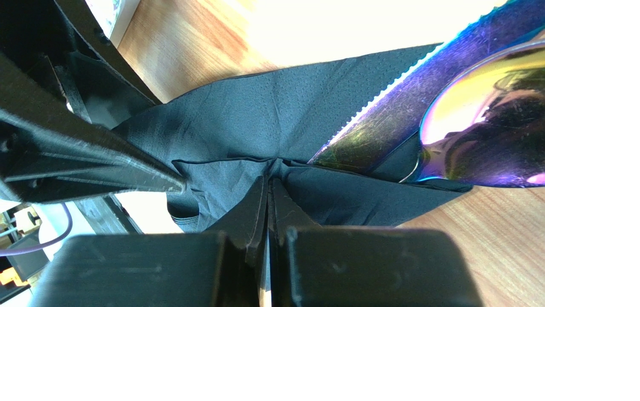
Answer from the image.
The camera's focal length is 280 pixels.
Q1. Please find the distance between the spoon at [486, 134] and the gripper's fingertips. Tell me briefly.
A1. Approximately 3.9 in.

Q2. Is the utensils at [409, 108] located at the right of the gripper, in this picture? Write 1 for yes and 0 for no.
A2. 1

